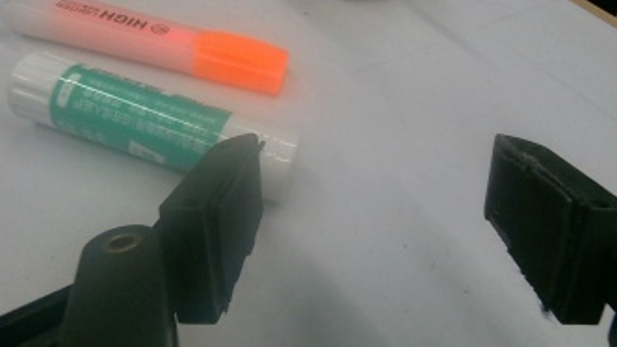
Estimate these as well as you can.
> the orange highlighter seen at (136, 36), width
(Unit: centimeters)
About 2.1 centimeters.
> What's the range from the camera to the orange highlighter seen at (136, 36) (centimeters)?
It's 17.4 centimeters away.
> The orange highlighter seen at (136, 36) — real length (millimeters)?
It's about 121 millimeters long.
